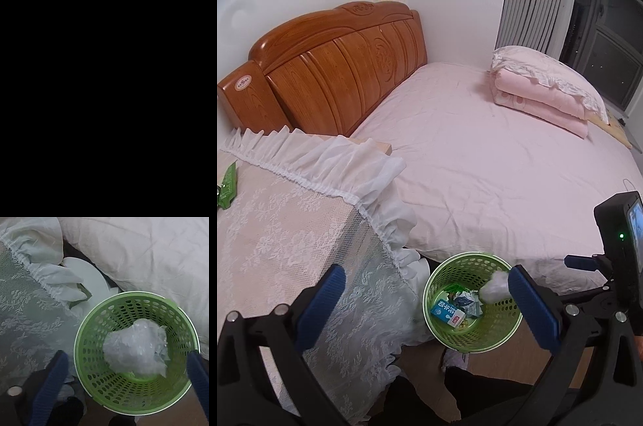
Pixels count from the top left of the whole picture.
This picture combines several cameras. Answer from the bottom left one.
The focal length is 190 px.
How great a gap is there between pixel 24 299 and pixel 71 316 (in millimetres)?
123

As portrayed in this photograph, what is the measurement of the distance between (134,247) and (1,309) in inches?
13.53

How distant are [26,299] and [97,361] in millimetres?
256

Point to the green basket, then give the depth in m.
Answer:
[96, 388], 0.418 m

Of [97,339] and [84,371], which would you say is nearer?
[84,371]

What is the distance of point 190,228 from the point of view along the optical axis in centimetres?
42.2

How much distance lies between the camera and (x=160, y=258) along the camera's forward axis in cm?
42.9

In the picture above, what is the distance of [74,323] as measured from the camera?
1.477 feet

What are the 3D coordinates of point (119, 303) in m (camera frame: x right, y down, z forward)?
(0.036, -0.041, 0.437)

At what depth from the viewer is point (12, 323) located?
1.169ft

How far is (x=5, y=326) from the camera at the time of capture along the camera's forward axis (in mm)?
350

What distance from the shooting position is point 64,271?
0.331 meters

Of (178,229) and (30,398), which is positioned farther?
(178,229)

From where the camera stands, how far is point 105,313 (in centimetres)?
45.1

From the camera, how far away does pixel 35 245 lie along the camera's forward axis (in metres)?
0.265

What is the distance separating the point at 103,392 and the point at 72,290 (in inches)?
9.38

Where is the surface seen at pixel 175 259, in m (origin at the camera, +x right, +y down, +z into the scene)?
(0.169, -0.146, 0.418)

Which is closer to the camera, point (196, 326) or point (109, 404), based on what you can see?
point (109, 404)
